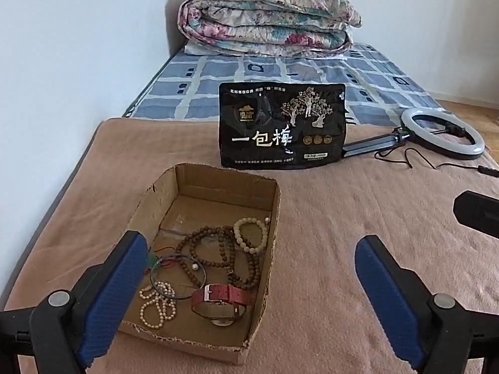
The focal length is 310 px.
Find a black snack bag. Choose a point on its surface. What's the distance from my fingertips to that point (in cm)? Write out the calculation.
Where the fingertips would meet: at (247, 234), depth: about 13.1 cm
Black snack bag: at (282, 127), depth: about 54.9 cm
Forward = object depth - fingertip depth = 54.9 - 13.1 = 41.8 cm
Right of the fingertips: about 6.2 cm
Down from the fingertips: about -8.3 cm
Straight-line distance = sqrt(forward^2 + right^2 + down^2) = sqrt(41.8^2 + 6.2^2 + (-8.3)^2) = 43.1 cm
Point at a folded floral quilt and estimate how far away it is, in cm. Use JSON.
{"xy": [267, 15], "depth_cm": 113.4}
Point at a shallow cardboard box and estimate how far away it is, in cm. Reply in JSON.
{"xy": [222, 350], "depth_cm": 23.7}
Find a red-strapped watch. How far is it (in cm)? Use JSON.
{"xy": [222, 297], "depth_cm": 27.9}
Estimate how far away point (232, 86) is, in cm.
51.8
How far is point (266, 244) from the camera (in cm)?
39.6
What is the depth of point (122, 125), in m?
0.65
